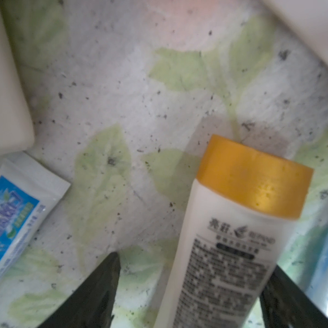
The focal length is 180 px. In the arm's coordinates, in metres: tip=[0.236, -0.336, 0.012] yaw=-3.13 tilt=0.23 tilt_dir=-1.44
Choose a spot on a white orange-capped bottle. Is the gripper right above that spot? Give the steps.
White orange-capped bottle: pixel (233, 241)
Spot straight below the gripper: (189, 263)
Offset right in the image ≈ 0.015 m
Offset up in the image ≈ 0.033 m
Image right, in the arm's axes = (cos(yaw), sin(yaw)) = (cos(-3.13), sin(-3.13)) = (-1.000, -0.012)
Image up, in the arm's axes = (-sin(yaw), cos(yaw)) = (0.012, -1.000)
Move = offset right × image right + offset up × image up = 0.015 × (-1.000, -0.012) + 0.033 × (0.012, -1.000) = (-0.015, -0.033) m
New position = tip + move = (0.236, -0.336) + (-0.015, -0.033) = (0.221, -0.369) m
Distance to move = √((-0.015)² + (-0.033)²) = 0.036 m
Lined up (within 0.02 m)? 0.036 ≥ 0.02, so no
